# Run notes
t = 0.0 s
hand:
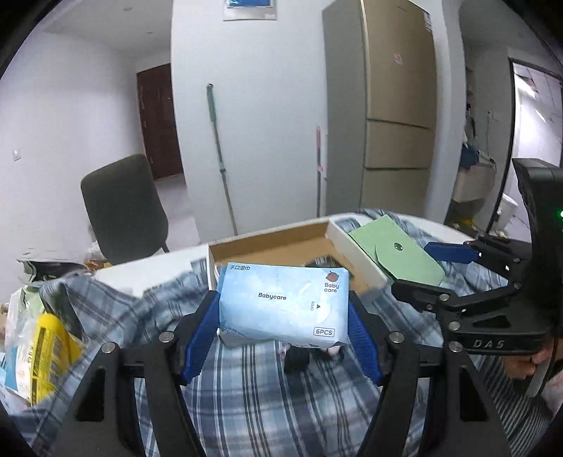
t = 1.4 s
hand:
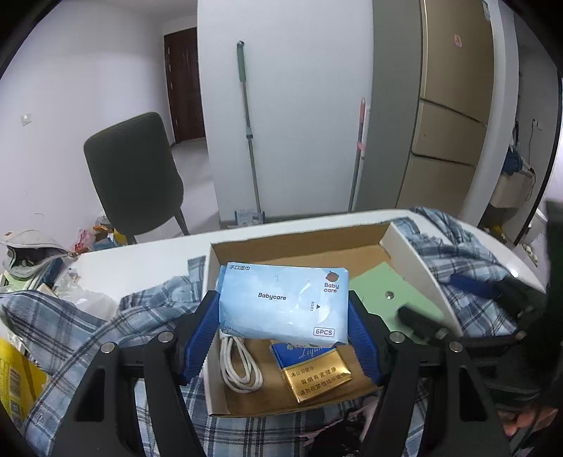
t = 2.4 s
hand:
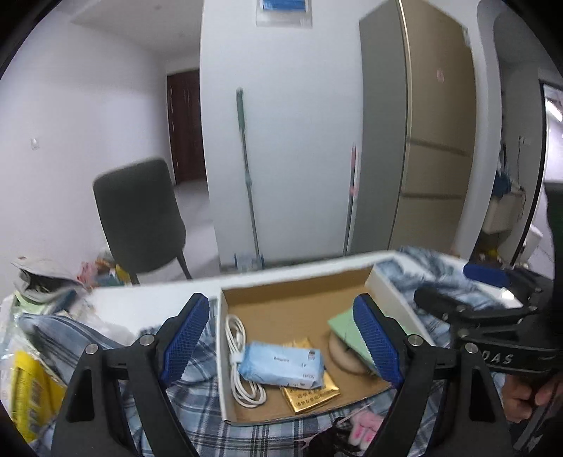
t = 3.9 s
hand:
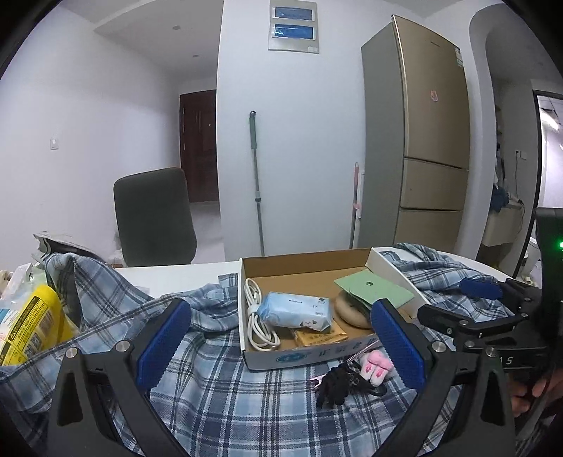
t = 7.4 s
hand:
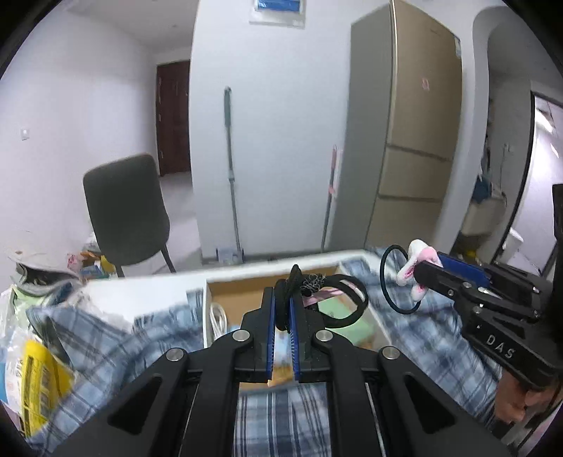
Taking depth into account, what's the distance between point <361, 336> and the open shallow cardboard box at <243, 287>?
20.5 centimeters
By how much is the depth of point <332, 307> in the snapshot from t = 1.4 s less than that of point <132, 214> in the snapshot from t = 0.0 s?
73.6 centimeters
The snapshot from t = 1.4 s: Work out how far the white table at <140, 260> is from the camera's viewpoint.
28.5 centimeters
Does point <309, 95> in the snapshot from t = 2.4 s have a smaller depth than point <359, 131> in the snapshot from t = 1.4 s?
nope
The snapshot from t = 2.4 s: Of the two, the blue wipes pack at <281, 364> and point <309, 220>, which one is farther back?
point <309, 220>
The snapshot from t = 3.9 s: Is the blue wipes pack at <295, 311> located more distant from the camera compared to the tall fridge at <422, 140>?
nope
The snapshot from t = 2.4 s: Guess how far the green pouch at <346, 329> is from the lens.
22.4 centimeters
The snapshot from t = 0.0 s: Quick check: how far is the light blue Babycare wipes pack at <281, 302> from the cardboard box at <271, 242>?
29.8 centimeters
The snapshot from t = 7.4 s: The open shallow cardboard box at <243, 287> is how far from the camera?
35.5 centimeters
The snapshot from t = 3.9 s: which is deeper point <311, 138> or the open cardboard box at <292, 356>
point <311, 138>
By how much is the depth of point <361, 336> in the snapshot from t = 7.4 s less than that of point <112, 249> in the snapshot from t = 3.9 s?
143.9 centimeters
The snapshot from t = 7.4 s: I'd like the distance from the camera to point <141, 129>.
251.1 centimeters
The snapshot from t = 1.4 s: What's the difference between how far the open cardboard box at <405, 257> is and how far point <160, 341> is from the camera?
17.9 centimeters
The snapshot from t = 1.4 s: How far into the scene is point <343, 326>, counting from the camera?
9.8 centimeters
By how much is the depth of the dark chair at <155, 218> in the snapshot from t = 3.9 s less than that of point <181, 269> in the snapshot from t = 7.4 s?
66.2 centimeters
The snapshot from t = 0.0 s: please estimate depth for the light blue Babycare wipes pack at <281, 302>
10.8 centimeters
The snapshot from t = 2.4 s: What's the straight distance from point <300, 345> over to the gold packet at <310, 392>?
6.3 centimeters
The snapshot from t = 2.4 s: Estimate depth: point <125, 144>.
192.1 centimeters
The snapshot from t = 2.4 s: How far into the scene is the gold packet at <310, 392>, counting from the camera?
18.0 centimeters
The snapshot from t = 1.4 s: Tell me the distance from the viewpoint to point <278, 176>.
130.5 centimeters
